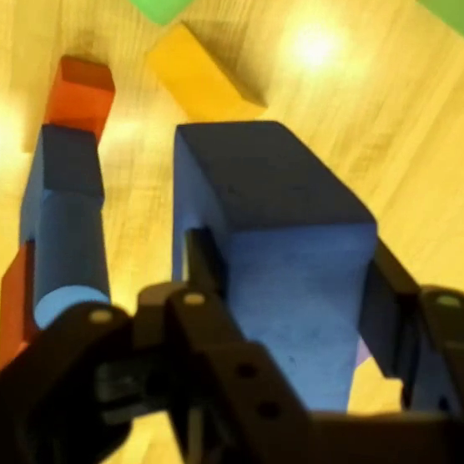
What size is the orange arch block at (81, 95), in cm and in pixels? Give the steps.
Real size: about 4.8 cm
Edge pixels: (71, 128), (92, 61)
Size in pixels = sqrt((92 - 71)^2 + (128 - 61)^2) = 70 px
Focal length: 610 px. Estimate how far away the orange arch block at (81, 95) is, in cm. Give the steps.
Depth = focal length * real size / size in pixels = 610 * 4.8 / 70 = 41.8 cm
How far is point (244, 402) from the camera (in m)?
0.088
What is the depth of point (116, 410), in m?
0.116
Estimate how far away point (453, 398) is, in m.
0.093
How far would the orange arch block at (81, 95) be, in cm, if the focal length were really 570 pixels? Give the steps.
Depth = focal length * real size / size in pixels = 570 * 4.8 / 70 = 39.1 cm
